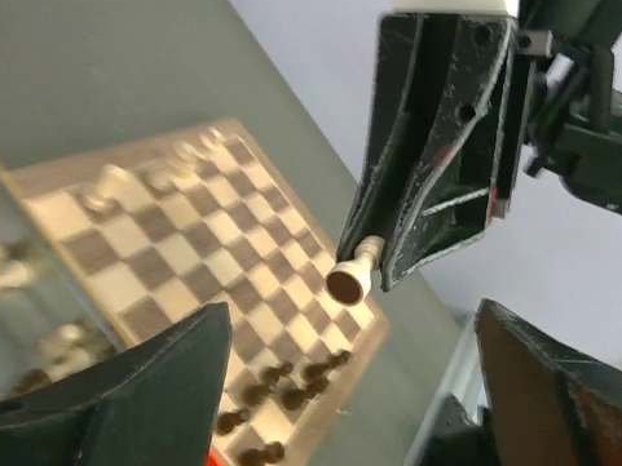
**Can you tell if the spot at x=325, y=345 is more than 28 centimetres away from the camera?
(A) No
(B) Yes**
(B) Yes

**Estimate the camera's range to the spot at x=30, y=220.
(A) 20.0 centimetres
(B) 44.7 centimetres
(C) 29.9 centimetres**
(C) 29.9 centimetres

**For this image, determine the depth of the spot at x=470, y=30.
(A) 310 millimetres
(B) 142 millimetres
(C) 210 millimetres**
(C) 210 millimetres

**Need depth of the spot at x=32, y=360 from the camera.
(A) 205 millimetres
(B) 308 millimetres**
(B) 308 millimetres

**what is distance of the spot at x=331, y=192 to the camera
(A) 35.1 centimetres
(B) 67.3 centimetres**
(B) 67.3 centimetres

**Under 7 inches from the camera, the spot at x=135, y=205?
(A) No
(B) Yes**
(A) No

